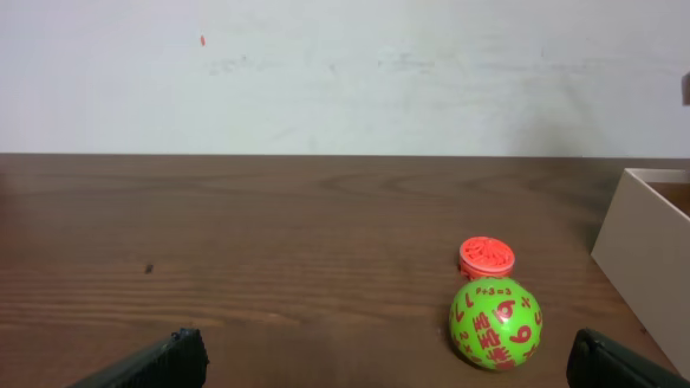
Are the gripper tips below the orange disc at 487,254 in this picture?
Yes.
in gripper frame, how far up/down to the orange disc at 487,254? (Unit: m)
0.125m down.
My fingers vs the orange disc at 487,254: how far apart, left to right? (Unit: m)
0.102m right.
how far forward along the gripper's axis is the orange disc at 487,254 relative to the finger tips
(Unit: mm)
Approx. 242mm.
